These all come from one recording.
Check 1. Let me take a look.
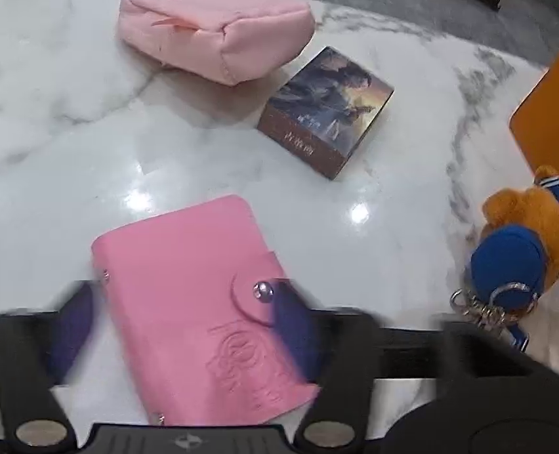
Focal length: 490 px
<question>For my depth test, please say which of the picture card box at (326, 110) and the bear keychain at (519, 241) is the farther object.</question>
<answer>picture card box</answer>
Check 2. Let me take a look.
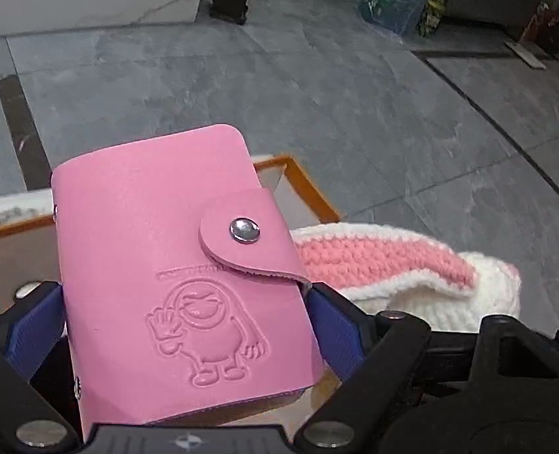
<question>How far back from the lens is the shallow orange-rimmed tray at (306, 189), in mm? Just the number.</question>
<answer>324</answer>
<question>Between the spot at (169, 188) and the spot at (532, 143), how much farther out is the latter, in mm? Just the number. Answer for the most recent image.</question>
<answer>1665</answer>
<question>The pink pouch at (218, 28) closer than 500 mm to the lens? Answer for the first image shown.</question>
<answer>yep</answer>
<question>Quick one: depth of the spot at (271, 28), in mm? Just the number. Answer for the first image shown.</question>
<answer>253</answer>
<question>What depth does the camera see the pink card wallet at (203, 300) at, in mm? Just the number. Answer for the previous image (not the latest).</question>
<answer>204</answer>
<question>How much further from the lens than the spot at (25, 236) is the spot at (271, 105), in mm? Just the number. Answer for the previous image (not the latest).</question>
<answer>66</answer>
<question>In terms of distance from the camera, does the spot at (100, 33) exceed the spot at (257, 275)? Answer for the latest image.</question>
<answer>yep</answer>
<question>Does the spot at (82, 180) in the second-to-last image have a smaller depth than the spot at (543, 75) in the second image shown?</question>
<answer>yep</answer>
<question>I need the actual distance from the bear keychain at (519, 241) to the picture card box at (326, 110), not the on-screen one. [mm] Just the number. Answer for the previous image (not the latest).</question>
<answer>137</answer>
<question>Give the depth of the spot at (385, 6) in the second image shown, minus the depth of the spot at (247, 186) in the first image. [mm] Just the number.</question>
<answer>1642</answer>
